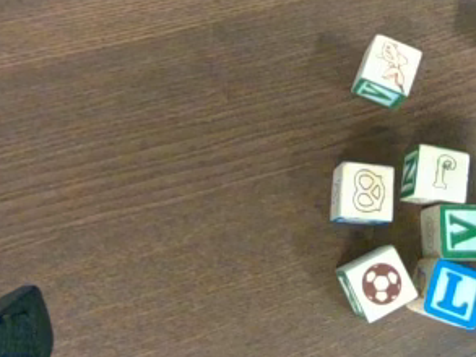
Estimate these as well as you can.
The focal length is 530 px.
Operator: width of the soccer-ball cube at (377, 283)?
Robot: 3.6 cm
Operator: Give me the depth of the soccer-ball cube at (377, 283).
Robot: 27.8 cm
